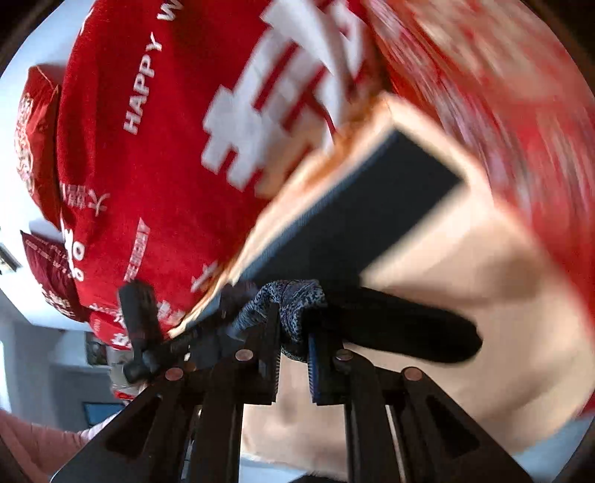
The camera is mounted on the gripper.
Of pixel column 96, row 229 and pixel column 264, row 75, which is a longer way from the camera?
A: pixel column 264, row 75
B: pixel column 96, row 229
B
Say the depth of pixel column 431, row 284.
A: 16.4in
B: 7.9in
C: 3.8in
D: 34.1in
B
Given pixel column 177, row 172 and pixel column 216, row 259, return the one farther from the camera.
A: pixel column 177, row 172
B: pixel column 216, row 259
B
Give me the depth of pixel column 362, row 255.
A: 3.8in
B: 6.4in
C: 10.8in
C
